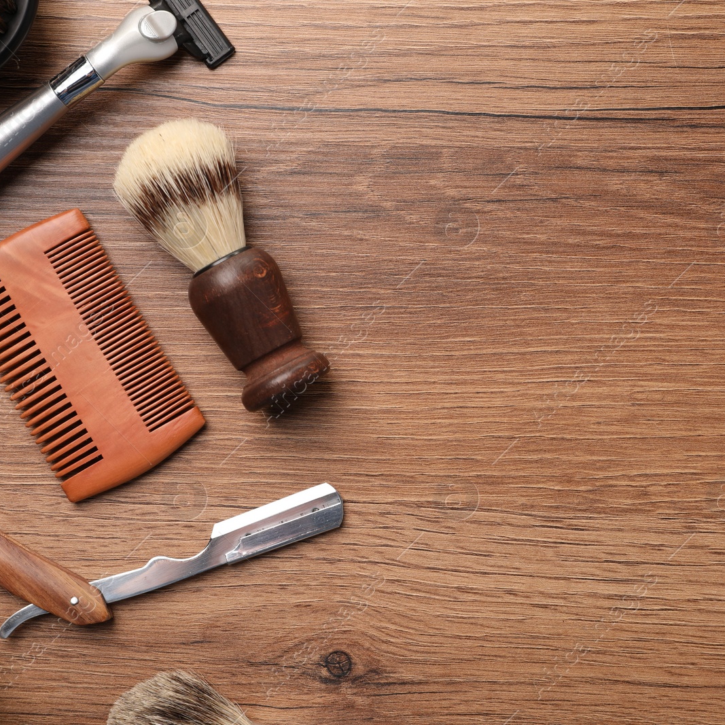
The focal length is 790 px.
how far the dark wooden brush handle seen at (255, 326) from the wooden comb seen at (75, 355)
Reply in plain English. They're about 0.075 meters apart.
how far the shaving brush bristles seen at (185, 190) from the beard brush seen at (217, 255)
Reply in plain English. They're about 0.027 meters apart.
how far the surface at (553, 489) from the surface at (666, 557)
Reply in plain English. They're about 0.051 meters apart.
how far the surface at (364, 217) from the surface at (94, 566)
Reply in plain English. They're about 0.176 meters apart.
